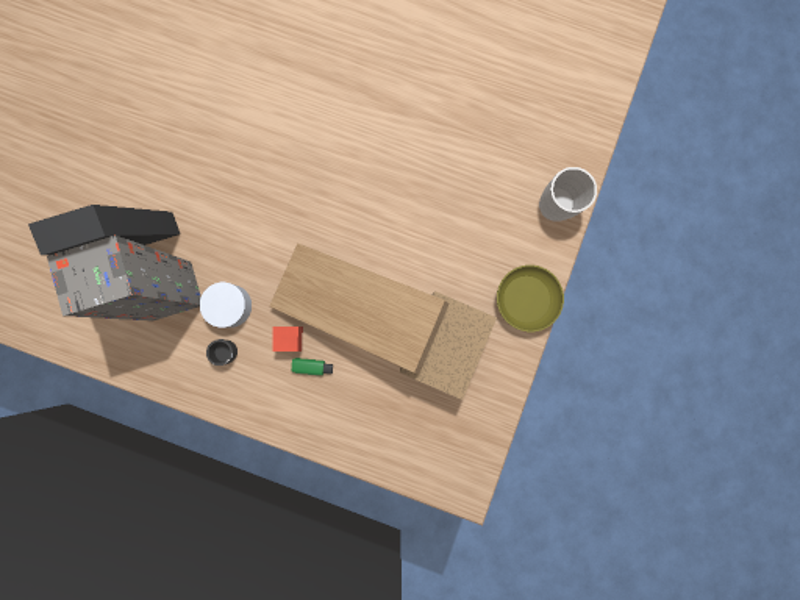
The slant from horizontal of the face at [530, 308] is 0°.
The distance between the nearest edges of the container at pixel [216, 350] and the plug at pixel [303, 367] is 2.8 inches.
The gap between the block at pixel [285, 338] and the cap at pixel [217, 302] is 1.6 inches.
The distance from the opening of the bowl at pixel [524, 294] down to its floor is 0.7 inches.
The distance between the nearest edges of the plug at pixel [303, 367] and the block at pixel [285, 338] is 0.3 inches.
